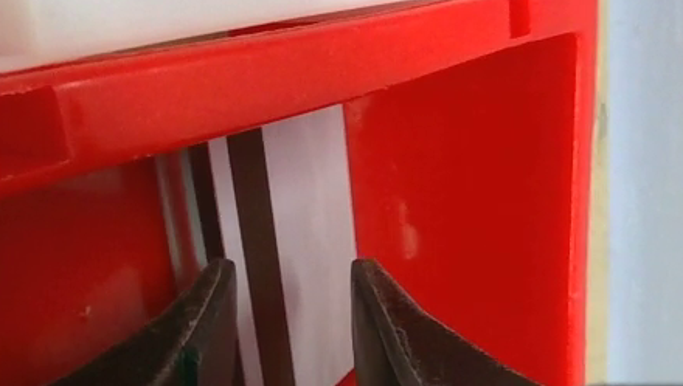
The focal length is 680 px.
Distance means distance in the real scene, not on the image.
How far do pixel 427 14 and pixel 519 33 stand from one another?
0.099 ft

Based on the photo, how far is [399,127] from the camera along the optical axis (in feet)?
0.591

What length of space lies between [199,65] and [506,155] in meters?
0.110

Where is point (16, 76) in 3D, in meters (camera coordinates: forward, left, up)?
(0.059, 0.029, 0.010)

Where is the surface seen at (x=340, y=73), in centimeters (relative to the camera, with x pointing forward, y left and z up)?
(8.8, 0.0, 1.5)

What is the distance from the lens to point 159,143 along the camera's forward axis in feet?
0.226

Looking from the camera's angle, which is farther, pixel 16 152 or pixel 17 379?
pixel 17 379

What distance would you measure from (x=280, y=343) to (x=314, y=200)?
1.49 inches

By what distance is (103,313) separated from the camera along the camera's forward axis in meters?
0.139

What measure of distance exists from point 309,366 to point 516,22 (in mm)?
107

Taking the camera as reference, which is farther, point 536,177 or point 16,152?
point 536,177

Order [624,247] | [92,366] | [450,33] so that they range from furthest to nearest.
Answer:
[624,247]
[450,33]
[92,366]

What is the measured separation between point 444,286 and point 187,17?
13.2 centimetres

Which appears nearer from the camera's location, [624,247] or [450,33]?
[450,33]

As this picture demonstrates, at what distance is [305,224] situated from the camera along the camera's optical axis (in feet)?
0.571

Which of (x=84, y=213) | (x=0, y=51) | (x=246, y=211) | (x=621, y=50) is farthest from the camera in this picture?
(x=621, y=50)

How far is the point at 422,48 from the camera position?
0.330 feet

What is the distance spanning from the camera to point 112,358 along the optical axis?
8.8cm

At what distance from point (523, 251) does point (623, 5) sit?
0.831ft

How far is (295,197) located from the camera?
0.171m

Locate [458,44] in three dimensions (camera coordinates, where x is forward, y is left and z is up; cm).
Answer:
(10.8, -1.8, 2.3)

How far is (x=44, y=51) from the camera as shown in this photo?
0.060m

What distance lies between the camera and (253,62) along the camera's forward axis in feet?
0.251
